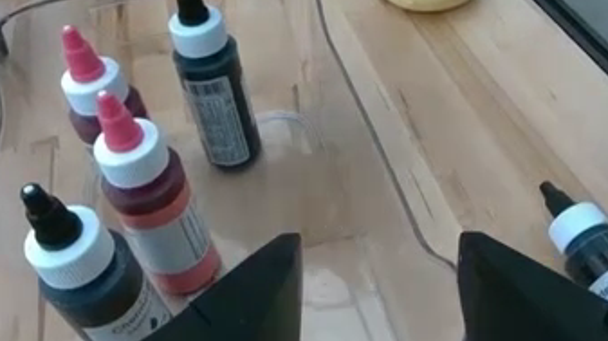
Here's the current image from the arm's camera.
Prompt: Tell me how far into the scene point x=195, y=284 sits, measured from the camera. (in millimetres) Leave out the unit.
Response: 300

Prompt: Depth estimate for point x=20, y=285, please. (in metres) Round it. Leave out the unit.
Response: 0.32

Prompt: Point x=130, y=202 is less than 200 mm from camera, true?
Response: no

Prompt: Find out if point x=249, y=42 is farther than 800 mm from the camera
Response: no

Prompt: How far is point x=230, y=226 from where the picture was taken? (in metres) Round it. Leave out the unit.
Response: 0.33

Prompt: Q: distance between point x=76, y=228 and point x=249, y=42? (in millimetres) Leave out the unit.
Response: 264

